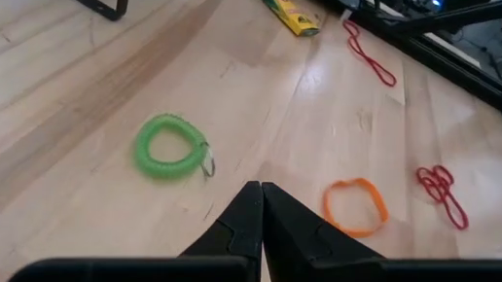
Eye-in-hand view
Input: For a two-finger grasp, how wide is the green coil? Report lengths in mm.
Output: roughly 46 millimetres
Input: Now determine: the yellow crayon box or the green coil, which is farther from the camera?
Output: the yellow crayon box
